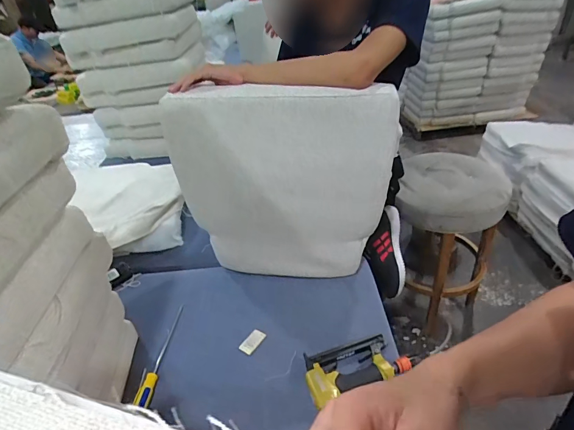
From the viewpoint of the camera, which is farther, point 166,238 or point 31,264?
point 166,238

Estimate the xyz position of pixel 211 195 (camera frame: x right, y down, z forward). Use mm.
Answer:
(-177, -46, 851)

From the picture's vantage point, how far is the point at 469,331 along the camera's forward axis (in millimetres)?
1629

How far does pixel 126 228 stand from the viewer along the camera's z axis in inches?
41.68

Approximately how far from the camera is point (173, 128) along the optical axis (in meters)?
0.795

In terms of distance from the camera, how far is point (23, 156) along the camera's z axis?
1.503 feet

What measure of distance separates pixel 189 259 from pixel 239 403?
18.56 inches

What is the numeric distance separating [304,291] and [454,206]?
677 mm

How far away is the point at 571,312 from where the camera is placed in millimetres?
356

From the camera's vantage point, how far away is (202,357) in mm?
809

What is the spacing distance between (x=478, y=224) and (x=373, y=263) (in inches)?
19.45

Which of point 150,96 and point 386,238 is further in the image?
point 150,96

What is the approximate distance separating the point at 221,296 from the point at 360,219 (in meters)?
0.406

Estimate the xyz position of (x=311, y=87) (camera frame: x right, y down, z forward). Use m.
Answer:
(0.048, -0.257, 0.729)

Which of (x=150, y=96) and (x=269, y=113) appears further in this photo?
(x=150, y=96)

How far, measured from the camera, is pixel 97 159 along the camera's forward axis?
2.094m

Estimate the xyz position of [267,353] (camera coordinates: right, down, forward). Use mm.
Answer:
(-44, 311, 815)

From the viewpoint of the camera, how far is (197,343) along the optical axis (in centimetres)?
84.2

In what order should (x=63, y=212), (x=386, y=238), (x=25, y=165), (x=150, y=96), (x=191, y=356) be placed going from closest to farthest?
(x=25, y=165), (x=63, y=212), (x=191, y=356), (x=386, y=238), (x=150, y=96)

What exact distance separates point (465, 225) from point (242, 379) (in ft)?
3.071

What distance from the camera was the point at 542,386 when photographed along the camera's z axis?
1.075ft

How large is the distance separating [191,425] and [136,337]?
252 mm

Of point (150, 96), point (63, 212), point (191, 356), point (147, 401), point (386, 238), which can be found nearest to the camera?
point (63, 212)
